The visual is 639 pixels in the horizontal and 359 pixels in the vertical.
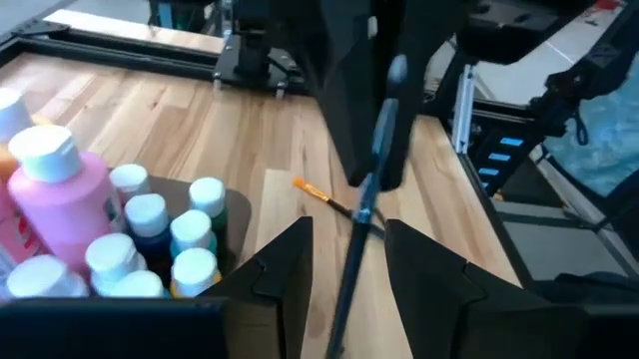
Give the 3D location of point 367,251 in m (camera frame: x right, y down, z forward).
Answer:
(0.054, 0.080, 0.374)

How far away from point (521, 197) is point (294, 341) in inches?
84.62

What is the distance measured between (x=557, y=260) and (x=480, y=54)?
5.993 ft

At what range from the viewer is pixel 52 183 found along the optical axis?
0.612 ft

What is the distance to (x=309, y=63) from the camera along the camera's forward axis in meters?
0.125

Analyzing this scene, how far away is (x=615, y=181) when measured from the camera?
5.845ft

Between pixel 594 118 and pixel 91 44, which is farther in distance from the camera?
pixel 594 118

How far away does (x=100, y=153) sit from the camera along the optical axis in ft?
1.321

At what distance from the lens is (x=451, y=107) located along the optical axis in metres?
0.613

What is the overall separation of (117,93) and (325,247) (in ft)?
1.327

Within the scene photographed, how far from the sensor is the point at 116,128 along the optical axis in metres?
0.440

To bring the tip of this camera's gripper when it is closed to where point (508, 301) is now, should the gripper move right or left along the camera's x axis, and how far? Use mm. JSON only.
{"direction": "right", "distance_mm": 23}

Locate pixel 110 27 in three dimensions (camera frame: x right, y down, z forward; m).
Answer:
(-0.406, -0.298, 0.615)

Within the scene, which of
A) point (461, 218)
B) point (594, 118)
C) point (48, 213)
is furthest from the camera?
point (594, 118)

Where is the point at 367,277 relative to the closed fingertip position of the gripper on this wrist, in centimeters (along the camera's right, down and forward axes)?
(4.0, 8.4, 24.0)

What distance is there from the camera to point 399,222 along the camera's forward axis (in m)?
0.100

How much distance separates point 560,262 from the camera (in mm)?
1561

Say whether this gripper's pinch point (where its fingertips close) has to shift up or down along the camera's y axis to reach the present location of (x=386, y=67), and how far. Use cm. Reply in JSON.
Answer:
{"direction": "up", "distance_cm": 5.7}

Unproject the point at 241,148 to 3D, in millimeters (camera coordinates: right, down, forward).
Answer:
(-114, -49, 460)

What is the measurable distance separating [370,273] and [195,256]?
202 millimetres

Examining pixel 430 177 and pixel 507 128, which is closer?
pixel 430 177

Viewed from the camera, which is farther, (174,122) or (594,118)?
(594,118)

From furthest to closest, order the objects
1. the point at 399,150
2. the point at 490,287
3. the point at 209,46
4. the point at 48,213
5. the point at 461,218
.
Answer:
the point at 209,46
the point at 461,218
the point at 48,213
the point at 399,150
the point at 490,287

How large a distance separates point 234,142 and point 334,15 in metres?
0.389

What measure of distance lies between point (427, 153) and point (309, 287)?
0.489m

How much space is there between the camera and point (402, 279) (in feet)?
0.289

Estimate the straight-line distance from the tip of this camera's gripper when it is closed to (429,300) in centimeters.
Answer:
4.1
